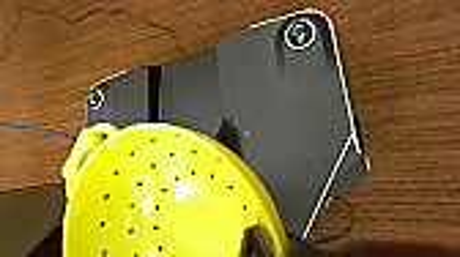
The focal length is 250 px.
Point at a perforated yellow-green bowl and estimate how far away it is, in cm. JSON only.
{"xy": [168, 195], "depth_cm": 14.9}
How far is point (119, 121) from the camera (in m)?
0.629
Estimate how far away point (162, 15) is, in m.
0.839
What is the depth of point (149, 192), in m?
0.149
